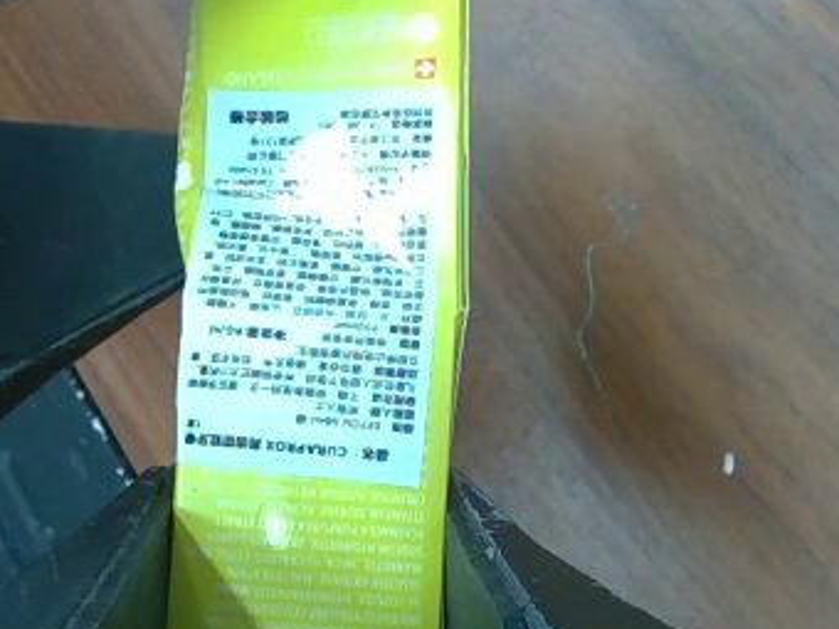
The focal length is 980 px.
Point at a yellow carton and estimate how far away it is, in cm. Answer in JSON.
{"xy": [322, 186], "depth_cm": 13.1}
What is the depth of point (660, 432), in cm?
26.0
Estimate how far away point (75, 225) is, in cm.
18.2
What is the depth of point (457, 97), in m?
0.129
